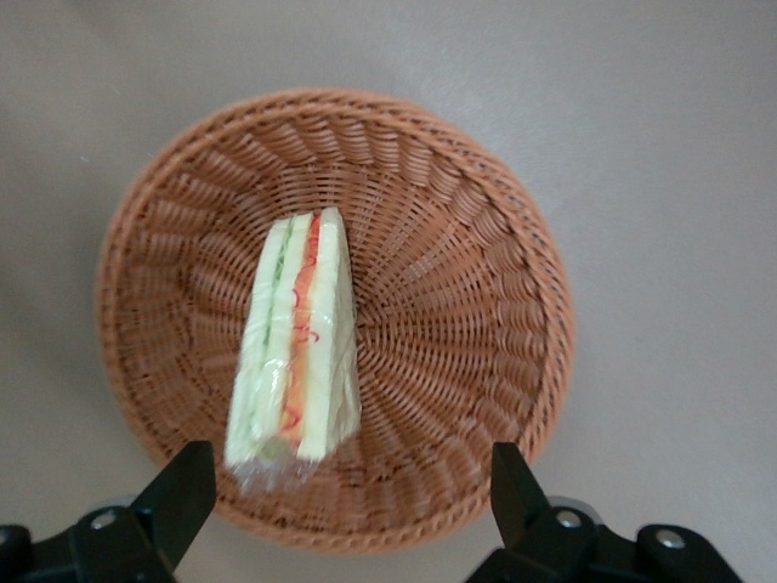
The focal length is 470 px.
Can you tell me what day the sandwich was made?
I can't tell from the photo when it was made.
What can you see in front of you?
I see a wrapped sandwich in a round woven basket on a grey surface, with my two black gripper fingers at the bottom edge.
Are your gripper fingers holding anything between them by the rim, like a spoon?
No, there's no spoon.
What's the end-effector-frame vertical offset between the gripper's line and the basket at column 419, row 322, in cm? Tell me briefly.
A correction of 1 centimeter up.
